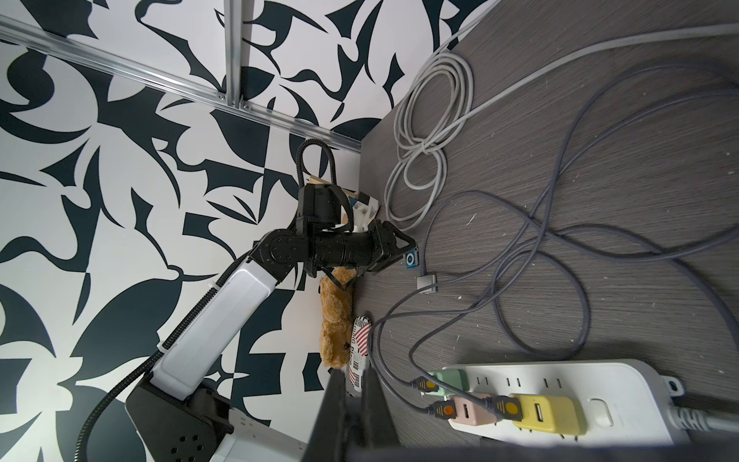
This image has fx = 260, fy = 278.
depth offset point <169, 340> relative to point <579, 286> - 0.075 metres
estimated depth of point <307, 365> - 0.747 metres
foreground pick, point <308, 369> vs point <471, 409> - point <471, 409>
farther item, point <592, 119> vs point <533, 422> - point <592, 119>
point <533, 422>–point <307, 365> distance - 0.634 metres
